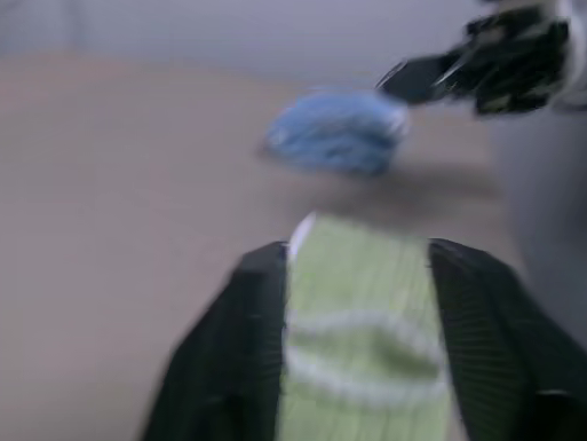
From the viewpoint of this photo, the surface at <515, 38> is 10 in away.
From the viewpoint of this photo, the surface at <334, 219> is 15 in away.
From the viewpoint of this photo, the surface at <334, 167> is 19 in away.
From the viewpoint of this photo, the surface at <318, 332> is 11 in away.
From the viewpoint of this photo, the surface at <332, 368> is 10 in away.
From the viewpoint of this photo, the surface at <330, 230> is 14 in away.
